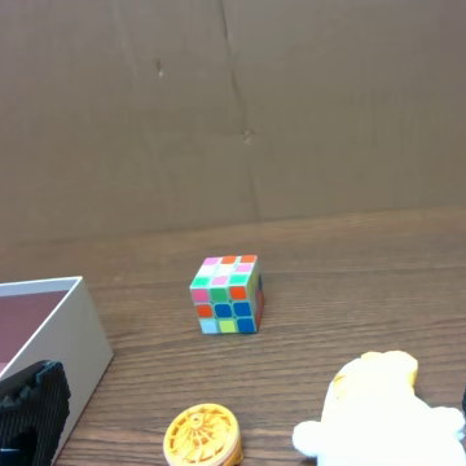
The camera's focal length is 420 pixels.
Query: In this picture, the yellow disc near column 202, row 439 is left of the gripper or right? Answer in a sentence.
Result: Relative to the gripper, the yellow disc near column 202, row 439 is on the left.
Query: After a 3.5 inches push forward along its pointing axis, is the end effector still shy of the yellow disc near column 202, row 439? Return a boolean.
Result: true
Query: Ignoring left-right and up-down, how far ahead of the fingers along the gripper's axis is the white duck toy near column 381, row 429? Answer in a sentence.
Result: Looking down the gripper's axis, the fingertips are behind the white duck toy near column 381, row 429 by 0.079 metres.
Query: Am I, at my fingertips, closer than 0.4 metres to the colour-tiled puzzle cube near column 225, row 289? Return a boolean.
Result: true
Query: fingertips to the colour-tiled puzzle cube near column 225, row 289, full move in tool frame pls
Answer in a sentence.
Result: In the end effector's own frame, reaching the colour-tiled puzzle cube near column 225, row 289 takes a move of 0.033 metres to the left, 0.137 metres down and 0.257 metres forward.
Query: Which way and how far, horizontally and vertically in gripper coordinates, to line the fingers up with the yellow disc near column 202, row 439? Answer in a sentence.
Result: The alignment correction needed for the yellow disc near column 202, row 439 in the gripper's own frame is 0.039 metres to the left and 0.170 metres down.
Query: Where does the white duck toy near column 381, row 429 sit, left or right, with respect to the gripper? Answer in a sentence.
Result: From the hand's current position, the white duck toy near column 381, row 429 is to the right.
